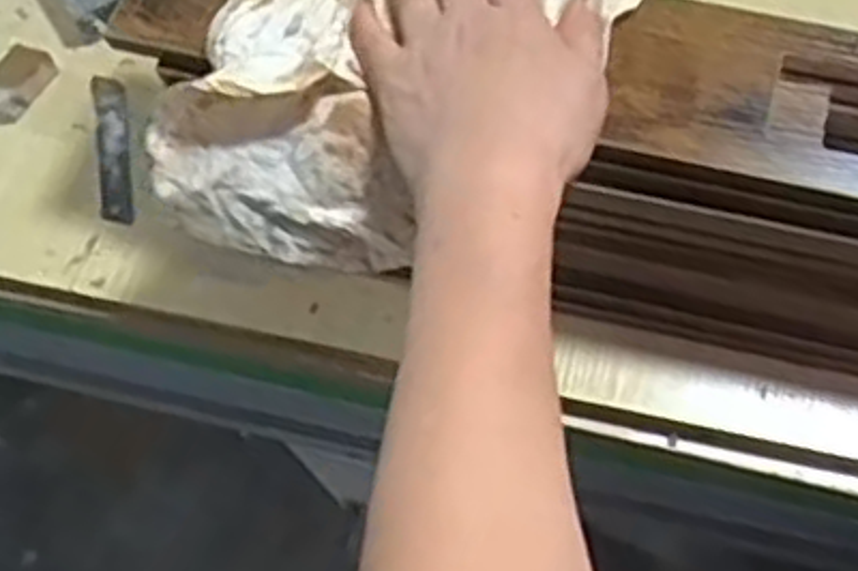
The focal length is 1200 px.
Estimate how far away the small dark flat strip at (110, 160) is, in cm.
67.6
